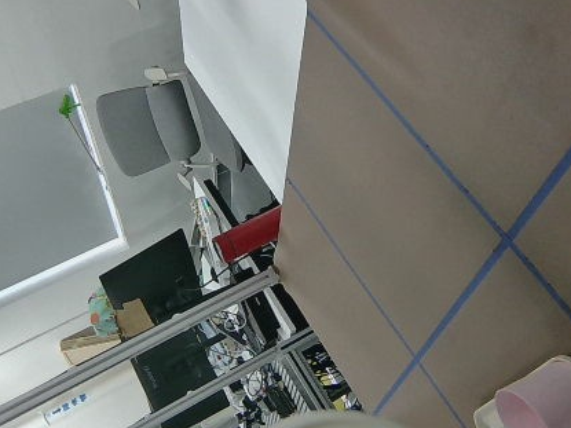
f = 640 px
**Question:** Give me the depth of the point at [380, 182]. In centimeters, please. Return JSON.
**Answer:** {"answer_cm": 87.6}

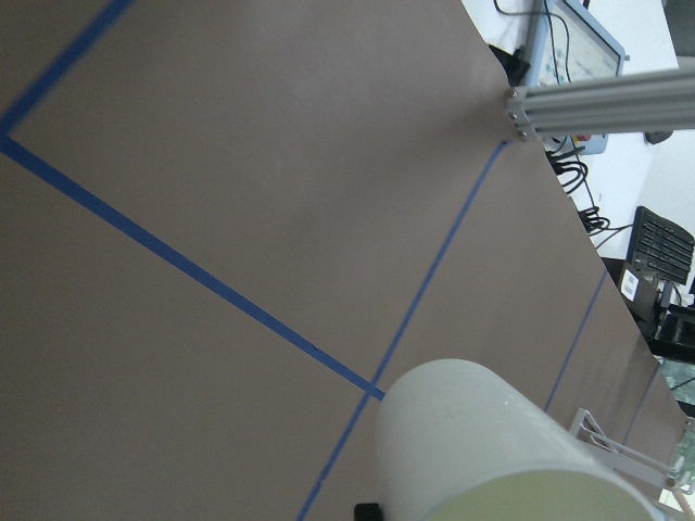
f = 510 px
**Question:** Give me the depth of the point at [480, 415]. In centimeters, please. Return JSON.
**Answer:** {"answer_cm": 13.9}

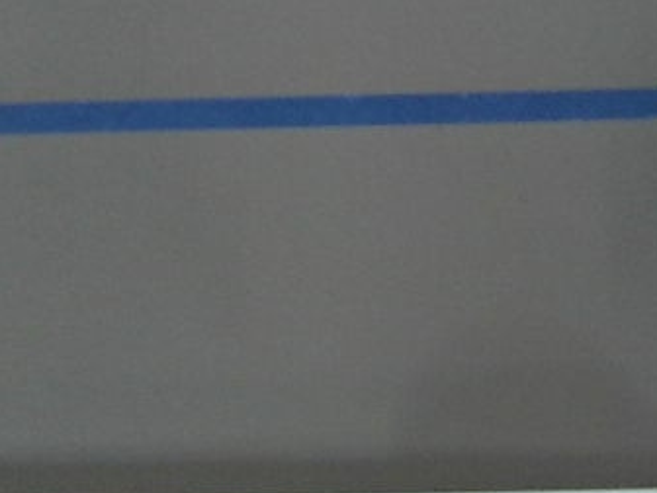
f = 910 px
**Question:** Give me the depth of the point at [372, 327]. In centimeters, please. Return JSON.
**Answer:** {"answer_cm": 28.2}

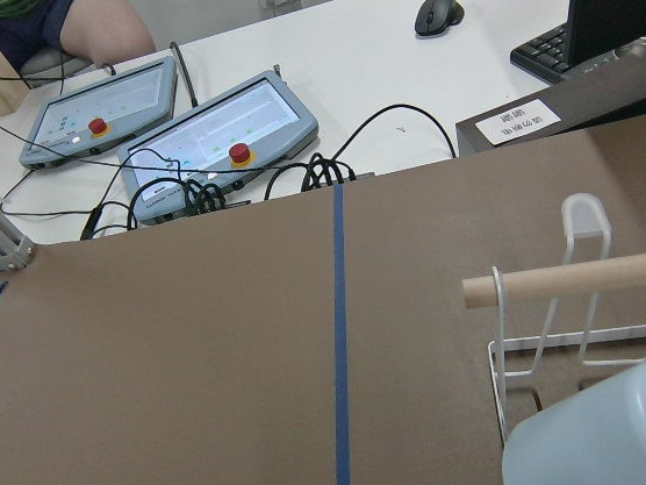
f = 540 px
**Question:** Give me the depth of the point at [426, 97]. In centimeters, please. Return JSON.
**Answer:** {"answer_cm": 80.6}

